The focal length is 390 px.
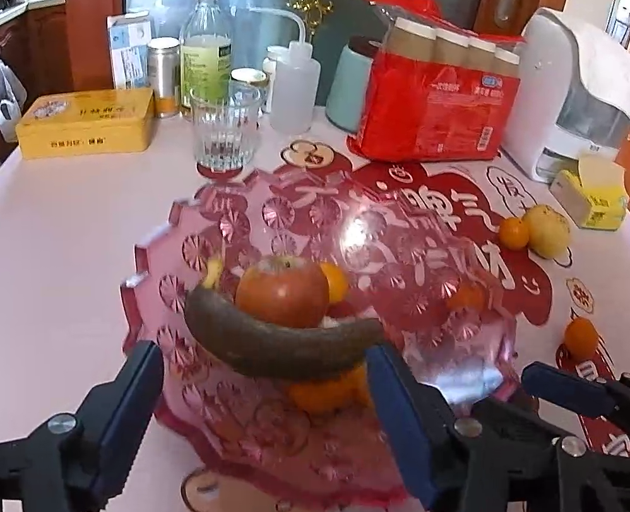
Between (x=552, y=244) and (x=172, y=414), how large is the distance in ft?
1.494

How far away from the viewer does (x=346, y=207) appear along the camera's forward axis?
1.154ft

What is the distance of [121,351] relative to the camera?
0.856 ft

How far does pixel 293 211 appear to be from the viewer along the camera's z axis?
1.126 feet

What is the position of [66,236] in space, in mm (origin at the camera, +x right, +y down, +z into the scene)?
(-243, -19, 325)

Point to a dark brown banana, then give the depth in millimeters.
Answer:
(276, 343), 220 millimeters

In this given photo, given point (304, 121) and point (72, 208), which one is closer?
point (72, 208)

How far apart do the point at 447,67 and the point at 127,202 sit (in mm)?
423

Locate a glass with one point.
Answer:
[225,132]

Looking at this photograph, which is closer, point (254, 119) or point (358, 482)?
point (358, 482)

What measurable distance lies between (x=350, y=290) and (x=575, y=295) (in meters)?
0.316

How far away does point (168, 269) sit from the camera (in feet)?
0.849

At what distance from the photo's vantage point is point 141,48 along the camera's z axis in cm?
47.0

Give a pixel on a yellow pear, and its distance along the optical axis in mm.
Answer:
(547,230), 420 mm

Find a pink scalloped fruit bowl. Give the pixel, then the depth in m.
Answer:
[194,239], 0.286 m

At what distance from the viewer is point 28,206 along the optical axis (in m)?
0.341

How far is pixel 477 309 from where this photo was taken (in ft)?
0.941

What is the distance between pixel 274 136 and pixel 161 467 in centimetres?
43.7

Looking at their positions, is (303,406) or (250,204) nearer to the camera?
(303,406)

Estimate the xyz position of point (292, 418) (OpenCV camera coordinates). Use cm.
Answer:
(-1.3, 11.1, 24.9)

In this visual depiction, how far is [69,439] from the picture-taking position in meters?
0.064

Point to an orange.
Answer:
(514, 233)

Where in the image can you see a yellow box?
(591,192)
